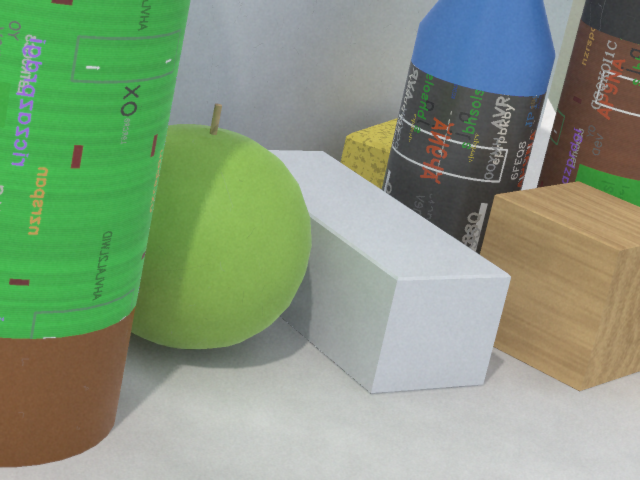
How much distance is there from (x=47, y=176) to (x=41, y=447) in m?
0.082

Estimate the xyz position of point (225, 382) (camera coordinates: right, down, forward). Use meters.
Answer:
(-0.031, 0.047, 0.537)

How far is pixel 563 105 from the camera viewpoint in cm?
65.8

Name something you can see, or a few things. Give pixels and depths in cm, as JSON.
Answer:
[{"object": "block", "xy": [390, 286], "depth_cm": 54.1}]

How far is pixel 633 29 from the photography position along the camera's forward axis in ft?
2.058

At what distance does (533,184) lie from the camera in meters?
0.840

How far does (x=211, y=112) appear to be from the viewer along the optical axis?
0.647 metres

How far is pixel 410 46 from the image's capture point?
77.8 cm

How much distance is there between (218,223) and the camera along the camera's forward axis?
0.516 meters

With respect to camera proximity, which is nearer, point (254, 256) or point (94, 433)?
point (94, 433)

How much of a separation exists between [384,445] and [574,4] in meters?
3.530

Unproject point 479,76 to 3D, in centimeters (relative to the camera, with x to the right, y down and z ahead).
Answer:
(6.1, -6.2, 62.0)

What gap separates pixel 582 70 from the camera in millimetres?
646

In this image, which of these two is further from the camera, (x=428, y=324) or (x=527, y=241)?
(x=527, y=241)

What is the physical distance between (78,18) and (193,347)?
0.519ft

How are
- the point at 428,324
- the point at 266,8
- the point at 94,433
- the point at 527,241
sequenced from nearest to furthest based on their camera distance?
the point at 94,433 → the point at 428,324 → the point at 527,241 → the point at 266,8

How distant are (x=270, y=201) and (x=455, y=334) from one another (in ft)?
0.277

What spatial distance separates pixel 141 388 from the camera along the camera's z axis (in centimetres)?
52.0
